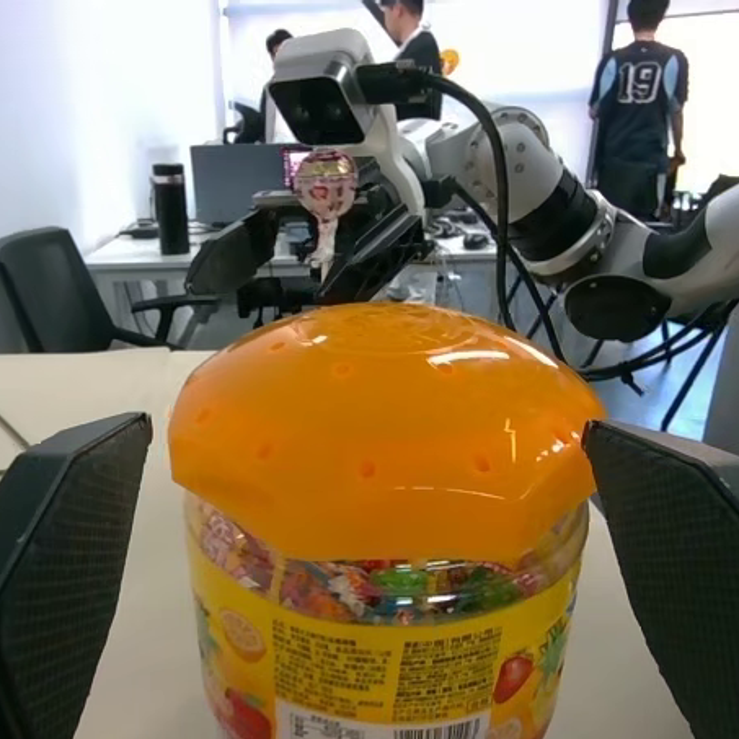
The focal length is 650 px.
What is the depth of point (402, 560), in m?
0.157
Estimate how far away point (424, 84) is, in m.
0.289
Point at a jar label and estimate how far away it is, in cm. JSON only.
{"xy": [376, 694], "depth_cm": 17.1}
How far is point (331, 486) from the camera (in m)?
0.145
